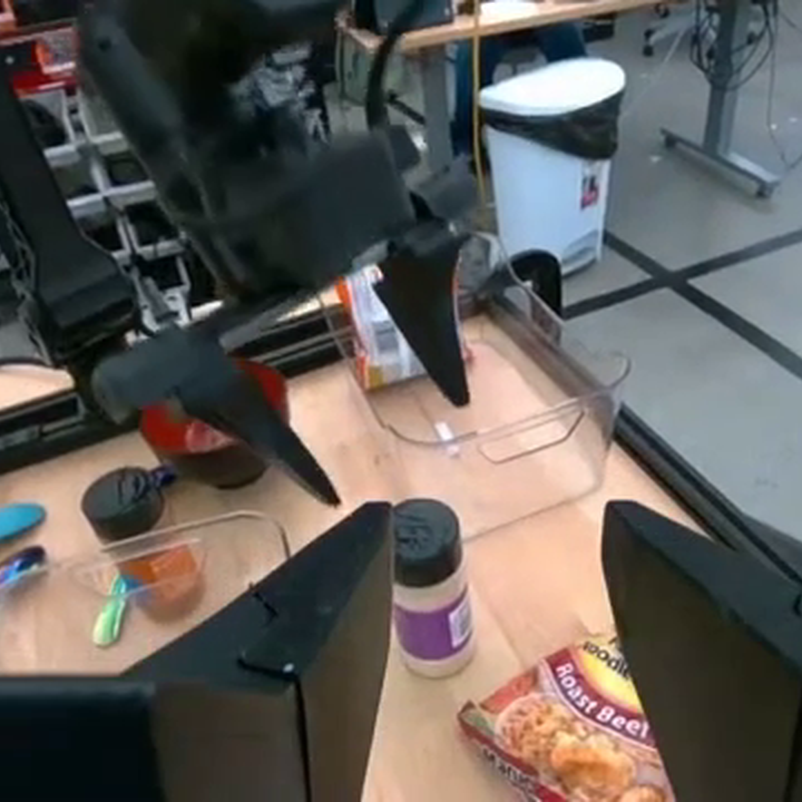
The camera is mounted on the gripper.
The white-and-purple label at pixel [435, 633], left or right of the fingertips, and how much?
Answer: left 0.6cm
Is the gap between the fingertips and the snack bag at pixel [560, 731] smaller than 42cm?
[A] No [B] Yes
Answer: B
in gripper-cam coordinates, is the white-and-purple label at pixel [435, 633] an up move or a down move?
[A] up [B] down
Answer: B
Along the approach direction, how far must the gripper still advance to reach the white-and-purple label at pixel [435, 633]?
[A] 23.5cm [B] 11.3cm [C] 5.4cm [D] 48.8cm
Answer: A
